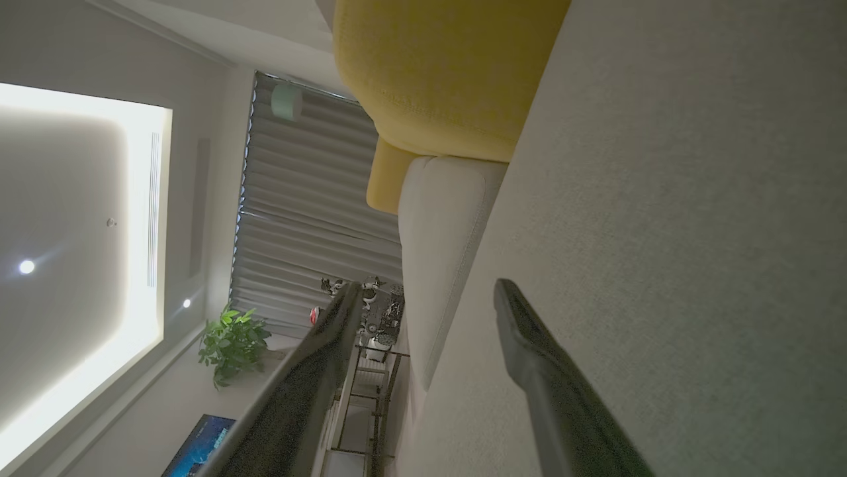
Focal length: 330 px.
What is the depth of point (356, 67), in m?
0.52
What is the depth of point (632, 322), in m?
0.17
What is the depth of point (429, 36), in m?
0.48
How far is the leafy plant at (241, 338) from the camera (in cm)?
336.4
